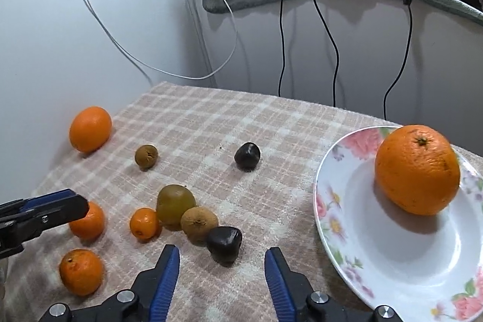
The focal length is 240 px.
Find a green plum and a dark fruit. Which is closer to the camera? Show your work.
Green plum: at (175, 204), depth ≈ 17.9 cm
Dark fruit: at (225, 244), depth ≈ 15.1 cm
Depths: 15.1 < 17.9
Closer: dark fruit
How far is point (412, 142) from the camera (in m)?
0.12
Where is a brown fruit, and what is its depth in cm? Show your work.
Location: (199, 224)
Opposite edges: (187, 238), (208, 209)
Size in the image = √((208 - 187)² + (238 - 209)²) = 36 px
Actual size ≈ 2.7 cm
Distance = focal length · actual size / size in the image = 240 · 2.7 / 36 = 18.0 cm
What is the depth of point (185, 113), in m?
0.32
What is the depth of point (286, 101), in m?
0.29
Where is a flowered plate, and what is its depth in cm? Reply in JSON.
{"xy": [408, 294], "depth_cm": 9.8}
